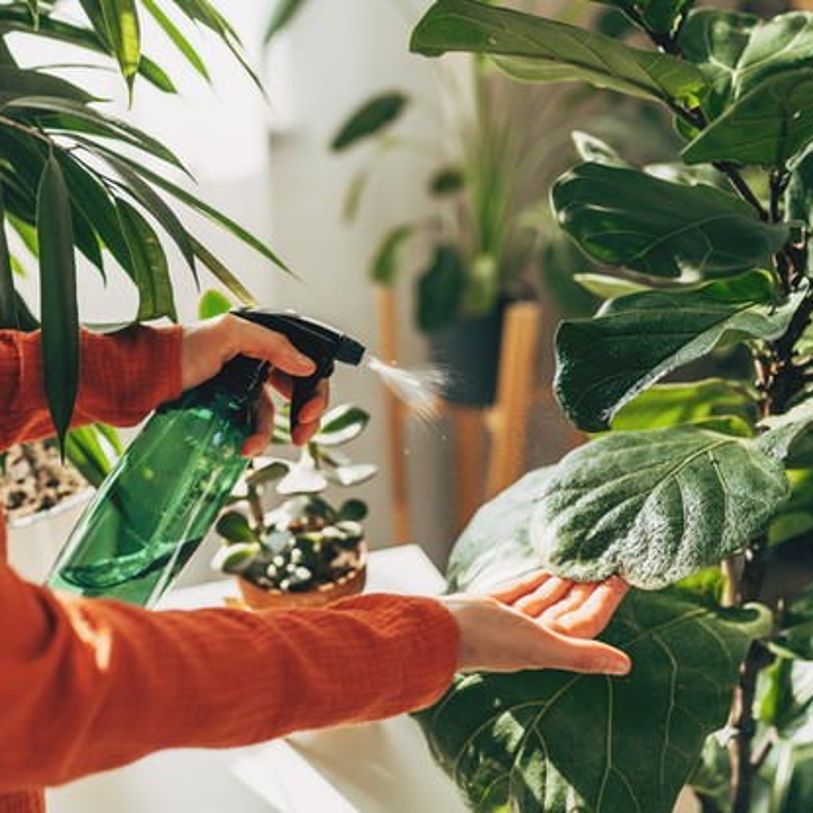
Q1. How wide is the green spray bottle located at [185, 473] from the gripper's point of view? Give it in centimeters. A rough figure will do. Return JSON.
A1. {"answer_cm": 7}

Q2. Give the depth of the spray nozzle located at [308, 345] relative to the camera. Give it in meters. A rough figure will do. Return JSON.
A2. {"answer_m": 1.29}

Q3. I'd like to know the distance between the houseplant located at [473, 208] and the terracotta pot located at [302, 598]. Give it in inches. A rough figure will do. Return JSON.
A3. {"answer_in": 50}

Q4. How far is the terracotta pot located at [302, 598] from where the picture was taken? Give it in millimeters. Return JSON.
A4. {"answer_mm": 1477}

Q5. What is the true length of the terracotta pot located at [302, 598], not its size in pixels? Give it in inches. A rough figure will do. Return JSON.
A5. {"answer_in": 4}

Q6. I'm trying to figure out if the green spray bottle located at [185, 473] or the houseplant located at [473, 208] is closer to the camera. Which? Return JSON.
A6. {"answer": "green spray bottle"}

